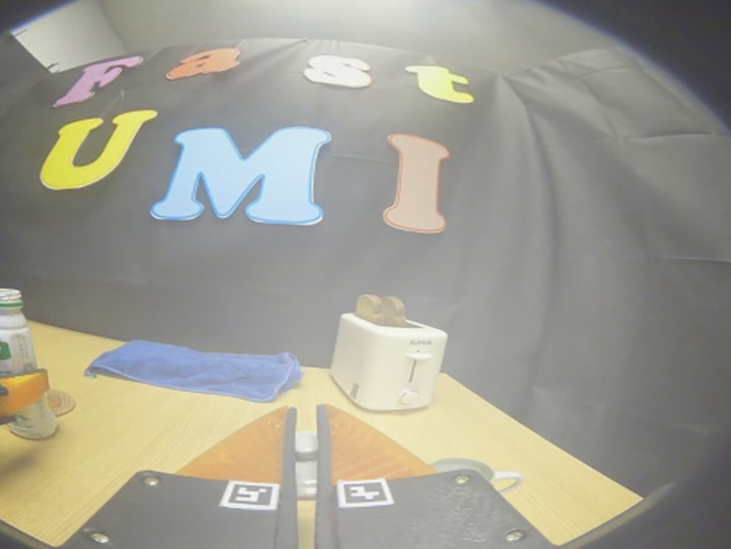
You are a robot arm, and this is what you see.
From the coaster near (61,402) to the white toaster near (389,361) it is 44.9 centimeters.
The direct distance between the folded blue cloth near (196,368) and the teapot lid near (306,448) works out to 36.6 centimeters.
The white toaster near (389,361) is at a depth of 38.9 centimeters.
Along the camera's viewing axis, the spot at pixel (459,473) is 6.7 centimeters out.
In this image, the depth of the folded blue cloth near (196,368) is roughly 37.3 centimeters.
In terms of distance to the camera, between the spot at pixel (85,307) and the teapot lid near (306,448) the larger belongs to the spot at pixel (85,307).
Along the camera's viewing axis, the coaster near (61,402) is 19.2 centimeters out.
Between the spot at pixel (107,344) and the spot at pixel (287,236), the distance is 45.9 centimeters.
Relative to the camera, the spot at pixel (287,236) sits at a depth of 59.3 centimeters.
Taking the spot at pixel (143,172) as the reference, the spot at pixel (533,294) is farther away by 15.4 centimeters.
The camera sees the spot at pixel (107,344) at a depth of 43.3 centimeters.
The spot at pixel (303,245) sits 60.1 centimeters from the camera.
